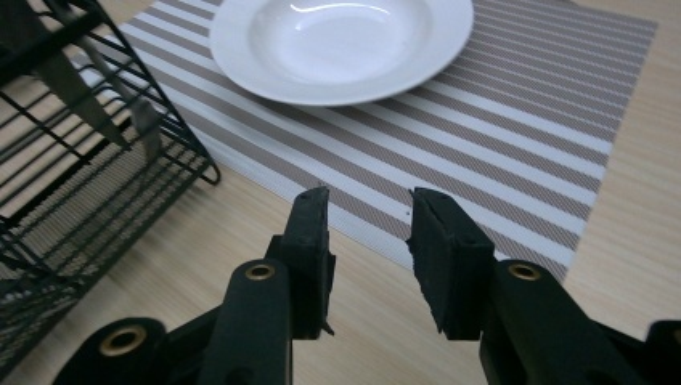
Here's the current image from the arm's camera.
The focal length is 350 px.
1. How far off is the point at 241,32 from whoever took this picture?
Approx. 28.9 centimetres.
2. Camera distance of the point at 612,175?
Approx. 22.1 centimetres.
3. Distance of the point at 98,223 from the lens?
Approx. 23.5 centimetres.
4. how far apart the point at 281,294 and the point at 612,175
Approx. 24.5 centimetres.
